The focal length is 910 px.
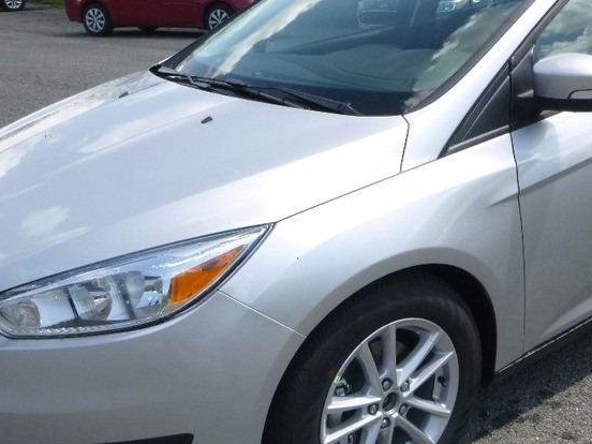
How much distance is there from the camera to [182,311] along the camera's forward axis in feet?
6.99

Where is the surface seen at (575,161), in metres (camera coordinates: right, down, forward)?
(0.86, -0.19, 2.73)

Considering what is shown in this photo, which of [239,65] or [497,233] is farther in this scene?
[239,65]

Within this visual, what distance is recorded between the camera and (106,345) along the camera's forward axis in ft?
6.97

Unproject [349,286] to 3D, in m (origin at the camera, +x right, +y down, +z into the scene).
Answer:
(0.13, 0.16, 2.24)

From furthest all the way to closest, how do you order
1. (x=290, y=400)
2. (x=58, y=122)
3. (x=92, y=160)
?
(x=58, y=122) > (x=92, y=160) > (x=290, y=400)

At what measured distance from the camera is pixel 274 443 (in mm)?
2300

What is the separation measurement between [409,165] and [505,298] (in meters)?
0.54

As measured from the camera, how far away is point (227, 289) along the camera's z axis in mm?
2145

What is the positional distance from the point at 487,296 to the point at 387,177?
503 mm

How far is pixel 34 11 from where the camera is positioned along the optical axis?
27.2 metres

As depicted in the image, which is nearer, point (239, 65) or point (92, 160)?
point (92, 160)

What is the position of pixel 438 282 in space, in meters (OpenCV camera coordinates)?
(0.39, 0.17, 2.50)

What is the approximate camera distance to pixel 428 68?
276 cm

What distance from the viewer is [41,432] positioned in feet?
7.22

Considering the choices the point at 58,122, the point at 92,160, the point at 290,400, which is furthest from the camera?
the point at 58,122

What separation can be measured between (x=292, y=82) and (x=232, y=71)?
0.36m

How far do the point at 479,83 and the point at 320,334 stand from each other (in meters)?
0.91

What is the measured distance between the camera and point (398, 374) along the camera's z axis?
2.48 metres

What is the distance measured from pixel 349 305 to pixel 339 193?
0.93 feet

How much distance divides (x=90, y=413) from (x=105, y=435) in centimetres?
7

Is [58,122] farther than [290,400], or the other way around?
[58,122]

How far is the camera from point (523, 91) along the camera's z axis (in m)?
2.67
